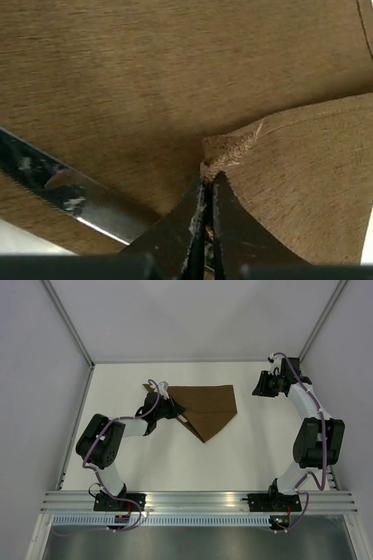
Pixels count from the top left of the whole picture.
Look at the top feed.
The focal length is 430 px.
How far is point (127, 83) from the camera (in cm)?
20.1
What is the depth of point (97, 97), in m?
0.191
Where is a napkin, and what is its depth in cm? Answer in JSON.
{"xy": [314, 175], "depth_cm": 27.0}
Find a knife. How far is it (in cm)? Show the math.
Location: (20, 156)
Edge pixels: (22, 184), (41, 151)
Size in the image = √((41 − 22)² + (184 − 151)²) = 38 px
Real size ≈ 1.5 cm
Distance = focal length × real size / size in the image = 430 × 1.5 / 38 = 17.0 cm
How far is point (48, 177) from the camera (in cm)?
17.4
